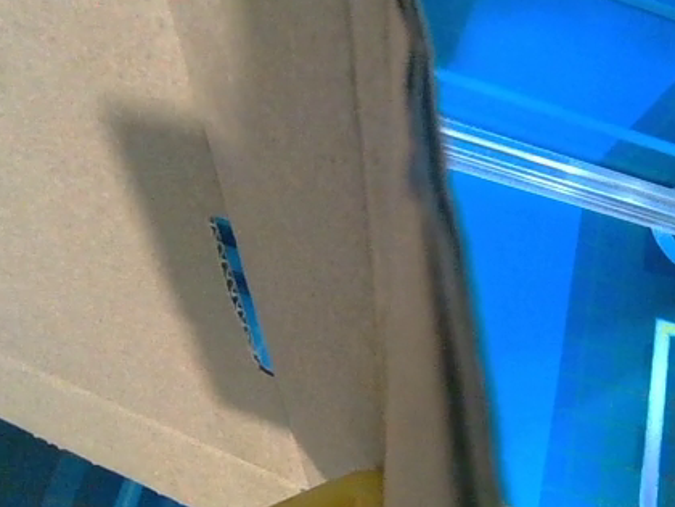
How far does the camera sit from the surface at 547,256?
66.0 centimetres.
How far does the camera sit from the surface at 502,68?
57.8 centimetres.
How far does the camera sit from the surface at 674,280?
66.5 centimetres.
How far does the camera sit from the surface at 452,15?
53.7 centimetres.
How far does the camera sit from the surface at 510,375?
60.8 centimetres.
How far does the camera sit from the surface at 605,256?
66.7 centimetres.
